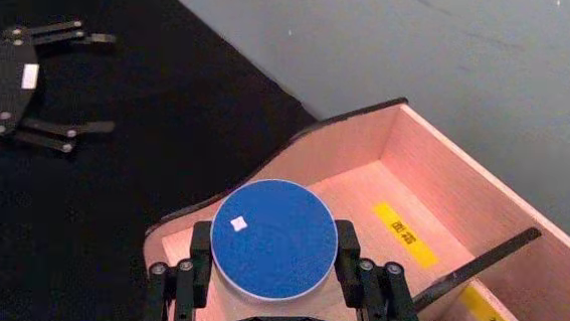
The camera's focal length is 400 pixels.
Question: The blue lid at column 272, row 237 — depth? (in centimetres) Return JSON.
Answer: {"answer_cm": 15}

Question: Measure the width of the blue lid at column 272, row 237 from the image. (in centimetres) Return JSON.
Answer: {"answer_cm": 5}

